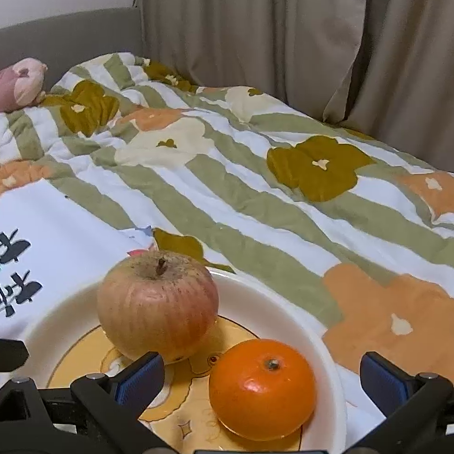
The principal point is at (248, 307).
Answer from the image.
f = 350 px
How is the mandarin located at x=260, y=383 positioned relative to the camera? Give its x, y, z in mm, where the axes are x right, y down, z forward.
(1, 55, 167)
